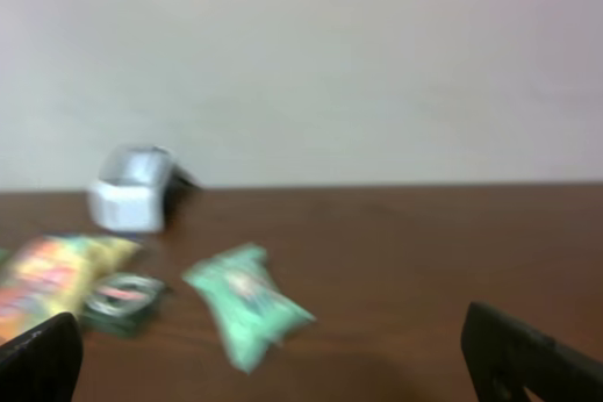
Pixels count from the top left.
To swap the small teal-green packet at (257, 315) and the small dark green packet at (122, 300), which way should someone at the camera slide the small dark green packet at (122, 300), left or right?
right
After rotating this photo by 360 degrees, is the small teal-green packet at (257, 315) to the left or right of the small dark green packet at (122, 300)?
right
